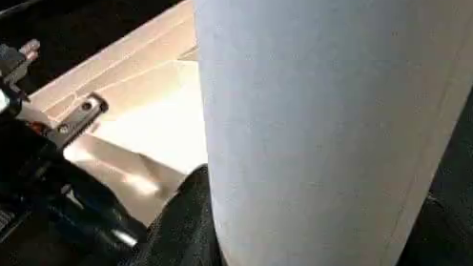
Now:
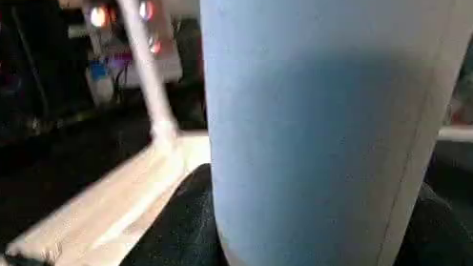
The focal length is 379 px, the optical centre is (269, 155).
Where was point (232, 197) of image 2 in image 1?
moved
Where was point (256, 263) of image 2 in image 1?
moved
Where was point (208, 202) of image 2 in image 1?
on the gripper
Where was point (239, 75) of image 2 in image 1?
moved
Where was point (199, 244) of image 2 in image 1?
on the gripper
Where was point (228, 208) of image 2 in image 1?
moved
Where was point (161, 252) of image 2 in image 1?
on the gripper
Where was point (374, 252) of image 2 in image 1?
on the gripper
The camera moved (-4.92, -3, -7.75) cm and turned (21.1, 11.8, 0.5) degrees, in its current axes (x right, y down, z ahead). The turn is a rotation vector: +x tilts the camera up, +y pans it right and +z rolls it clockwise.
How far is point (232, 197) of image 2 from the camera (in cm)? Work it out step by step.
In image 1: it moved, so can't triangulate
Depth ~ 6.2 cm
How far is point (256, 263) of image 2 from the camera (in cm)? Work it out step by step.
In image 1: it moved, so can't triangulate
Depth ~ 6.5 cm
